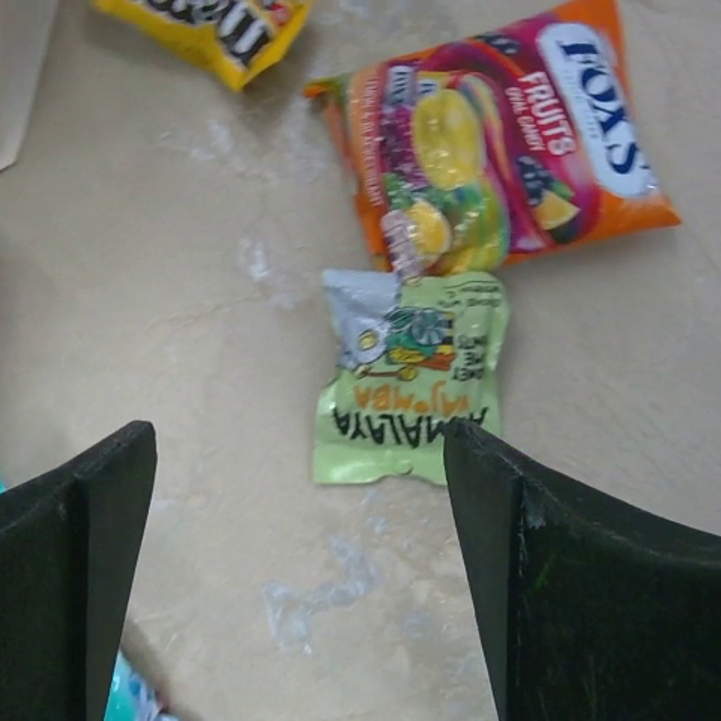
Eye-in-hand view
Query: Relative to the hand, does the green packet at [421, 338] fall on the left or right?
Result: right
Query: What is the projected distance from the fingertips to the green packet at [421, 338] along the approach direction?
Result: 3.6 inches
